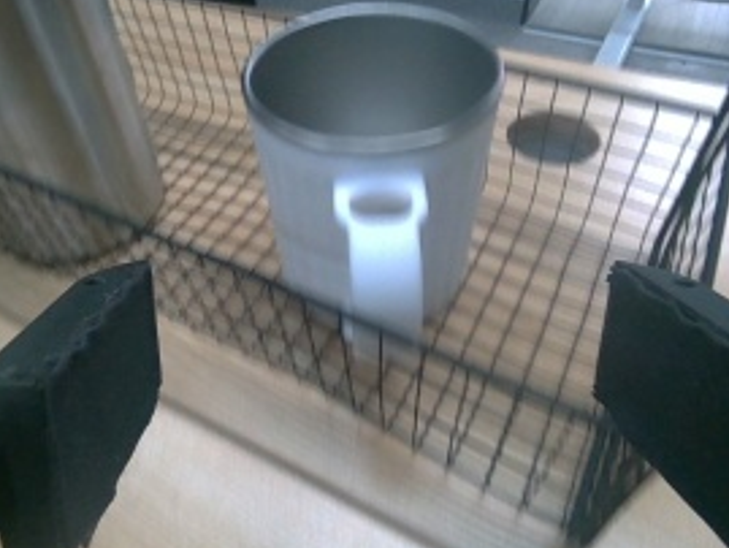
Depth of the point at (201,221) from the viewer? In centimetres, please.
Answer:
Close to 29.7 cm.
Depth of the point at (621,155) from the viewer? In centimetres, please.
Answer:
Close to 31.9 cm.
Depth of the point at (23,66) from the viewer? In centimetres, please.
Answer:
Close to 21.3 cm.
Depth of the point at (415,207) from the viewer? In centimetres, please.
Answer:
Close to 16.7 cm.
Depth of the point at (388,424) from the viewer? In centimetres, please.
Answer:
Close to 22.3 cm.
